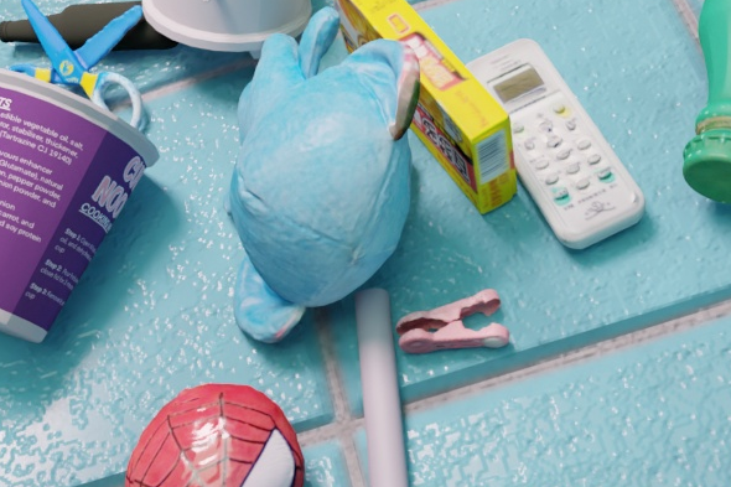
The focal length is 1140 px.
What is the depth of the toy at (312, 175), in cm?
61.7
